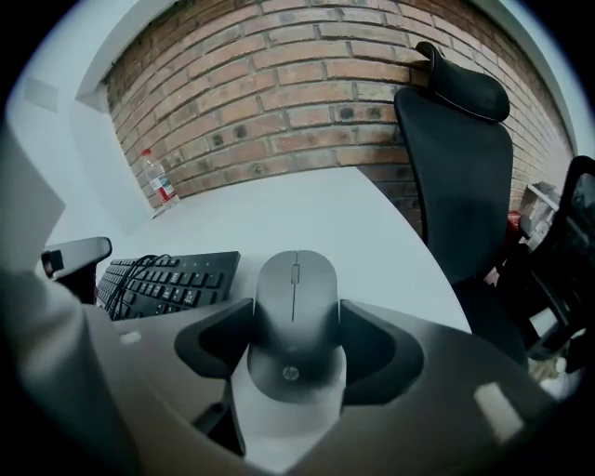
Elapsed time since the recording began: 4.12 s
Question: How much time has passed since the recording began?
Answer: 4.12 s have passed since the recording began.

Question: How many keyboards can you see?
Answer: Just one

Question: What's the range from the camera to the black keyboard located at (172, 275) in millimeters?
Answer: 132 mm

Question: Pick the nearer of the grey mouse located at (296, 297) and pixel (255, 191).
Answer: the grey mouse located at (296, 297)

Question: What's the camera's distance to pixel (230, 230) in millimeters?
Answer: 233 mm

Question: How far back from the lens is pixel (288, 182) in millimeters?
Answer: 348 mm

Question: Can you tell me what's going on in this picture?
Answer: A gripper holds a dark HP computer mouse near a white desk with a black keyboard and a plastic bottle, with a black office chair by a brick wall.

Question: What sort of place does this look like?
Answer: It looks like an indoor office or workspace.

